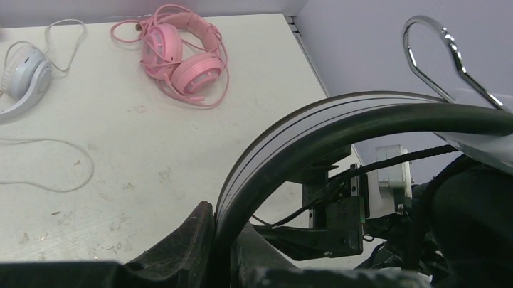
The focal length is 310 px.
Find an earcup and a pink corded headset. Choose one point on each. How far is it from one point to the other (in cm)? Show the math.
Earcup: at (162, 39), depth ≈ 56.9 cm
Pink corded headset: at (189, 75), depth ≈ 58.6 cm
Offset in the image plane ≈ 7.8 cm
Depth offset = 58.6 - 56.9 = 1.7 cm
Straight-line distance = √(offset in the image plane² + depth offset²) = √(7.8² + 1.7²) = 8.0 cm
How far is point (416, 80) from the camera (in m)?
0.712
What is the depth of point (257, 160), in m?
0.100
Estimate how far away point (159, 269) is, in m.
0.071
